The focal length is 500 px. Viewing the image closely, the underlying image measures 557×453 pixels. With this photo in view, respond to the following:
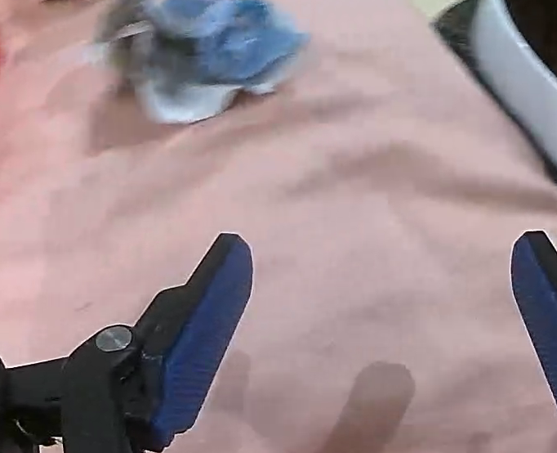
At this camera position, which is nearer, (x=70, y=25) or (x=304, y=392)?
(x=304, y=392)

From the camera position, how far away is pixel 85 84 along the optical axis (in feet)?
0.624

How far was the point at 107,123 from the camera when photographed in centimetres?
18.2

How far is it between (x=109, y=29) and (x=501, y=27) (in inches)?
6.38

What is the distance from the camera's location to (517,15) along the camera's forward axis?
10.31 inches

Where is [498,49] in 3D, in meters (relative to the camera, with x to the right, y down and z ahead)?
(0.095, -0.075, 0.194)

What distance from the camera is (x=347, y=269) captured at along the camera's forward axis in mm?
162

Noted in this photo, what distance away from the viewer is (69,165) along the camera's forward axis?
171 mm

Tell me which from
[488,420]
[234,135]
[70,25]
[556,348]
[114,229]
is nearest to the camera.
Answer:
[556,348]

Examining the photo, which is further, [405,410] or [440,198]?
[440,198]

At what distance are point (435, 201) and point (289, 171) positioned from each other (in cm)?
5.4

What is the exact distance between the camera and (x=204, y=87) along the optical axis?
17.9 centimetres

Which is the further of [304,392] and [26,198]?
[26,198]

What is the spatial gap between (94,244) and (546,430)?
0.154 m

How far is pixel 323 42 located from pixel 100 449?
19.3cm

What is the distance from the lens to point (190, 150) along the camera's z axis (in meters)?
0.179

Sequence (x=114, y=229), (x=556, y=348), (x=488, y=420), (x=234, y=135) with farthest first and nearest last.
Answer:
(x=234, y=135)
(x=114, y=229)
(x=488, y=420)
(x=556, y=348)

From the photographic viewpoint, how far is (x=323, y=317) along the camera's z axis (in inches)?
6.03

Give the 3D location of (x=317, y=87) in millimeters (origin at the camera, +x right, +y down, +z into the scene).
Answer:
(15, -56, 199)

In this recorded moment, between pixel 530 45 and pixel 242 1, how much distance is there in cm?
21.5

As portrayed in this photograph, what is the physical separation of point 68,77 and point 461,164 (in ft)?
0.534

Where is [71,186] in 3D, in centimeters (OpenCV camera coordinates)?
(-7.3, -1.0, 16.7)

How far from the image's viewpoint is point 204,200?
0.557 feet
